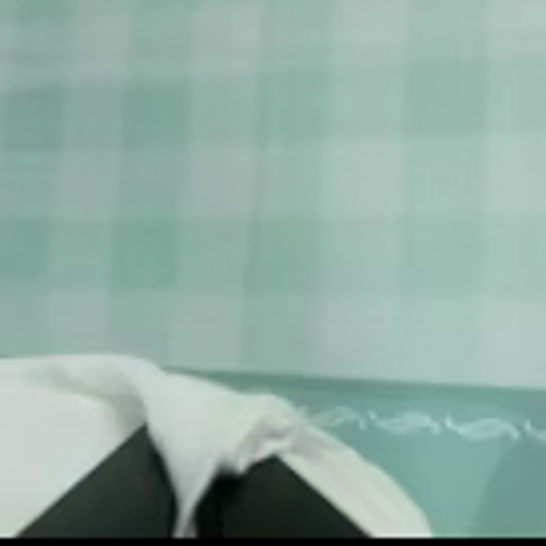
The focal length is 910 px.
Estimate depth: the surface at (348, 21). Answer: 19.1 in
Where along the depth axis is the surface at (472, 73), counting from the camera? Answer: 18.4 in
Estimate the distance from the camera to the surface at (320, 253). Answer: 18.7 in
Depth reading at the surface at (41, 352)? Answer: 20.1 in
